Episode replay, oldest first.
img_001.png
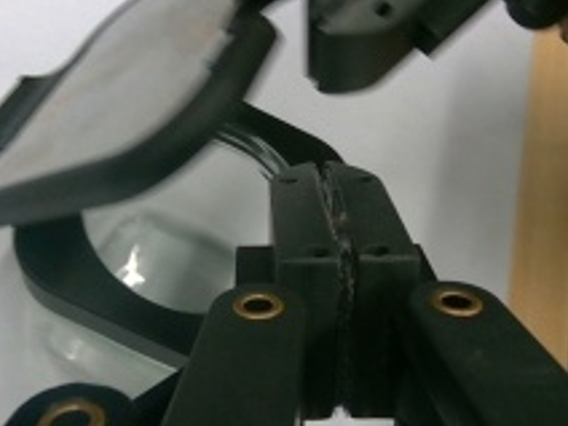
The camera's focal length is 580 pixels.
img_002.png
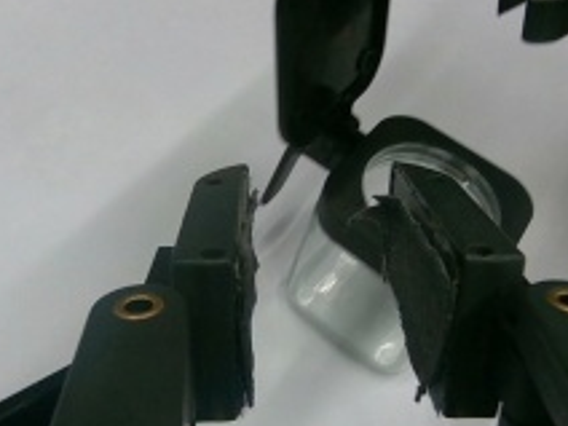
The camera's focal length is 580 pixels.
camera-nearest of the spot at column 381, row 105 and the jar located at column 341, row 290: the jar located at column 341, row 290
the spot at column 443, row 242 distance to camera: 8.7 centimetres
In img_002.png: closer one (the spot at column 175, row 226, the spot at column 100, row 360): the spot at column 100, row 360
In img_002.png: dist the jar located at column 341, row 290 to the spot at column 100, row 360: 23.5 centimetres
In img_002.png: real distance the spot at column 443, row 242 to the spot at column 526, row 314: 1.7 centimetres
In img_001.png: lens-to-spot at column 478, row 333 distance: 7.1 centimetres
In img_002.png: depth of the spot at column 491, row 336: 8.2 centimetres
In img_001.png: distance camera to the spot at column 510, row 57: 34.9 centimetres
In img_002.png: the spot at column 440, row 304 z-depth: 8.5 centimetres
